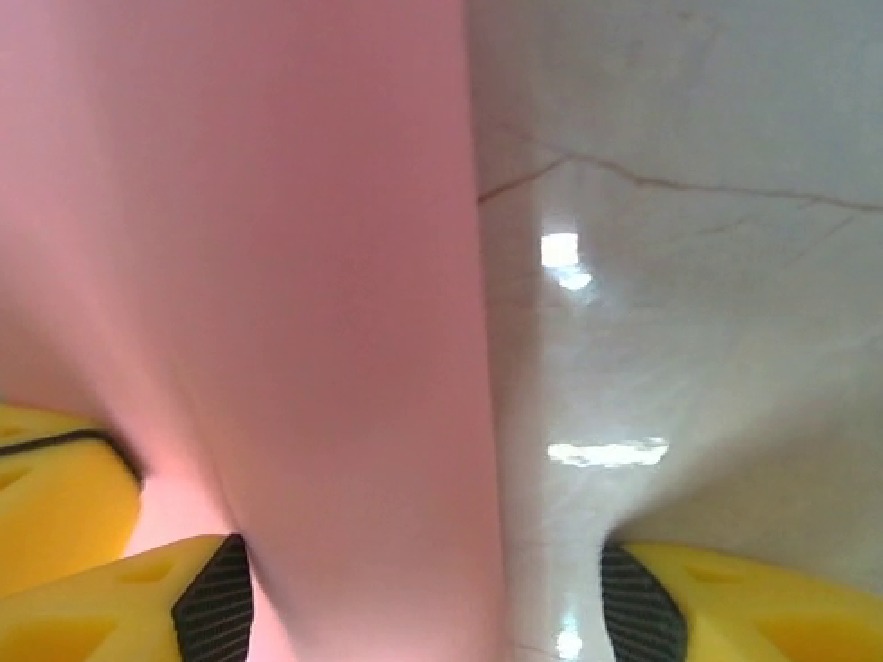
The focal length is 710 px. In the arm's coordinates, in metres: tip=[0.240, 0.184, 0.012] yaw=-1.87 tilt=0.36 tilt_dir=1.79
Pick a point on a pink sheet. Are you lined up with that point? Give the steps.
Pink sheet: at (163, 118)
Going straight down, the gripper lands at: (434, 561)
Error right in the image ≈ -0.026 m
Error up in the image ≈ 0.059 m
Image right, in the arm's axes = (cos(yaw), sin(yaw)) = (cos(-1.87), sin(-1.87)) = (-0.295, -0.956)
Image up, in the arm's axes = (-sin(yaw), cos(yaw)) = (0.956, -0.295)
Move = error right × image right + error up × image up = -0.026 × (-0.295, -0.956) + 0.059 × (0.956, -0.295) = (0.064, 0.007) m
New position = tip + move = (0.240, 0.184) + (0.064, 0.007) = (0.304, 0.191) m
Distance to move = √(0.064² + 0.007²) = 0.064 m
Lined up (within 0.02 m)? 0.064 ≥ 0.02, so no
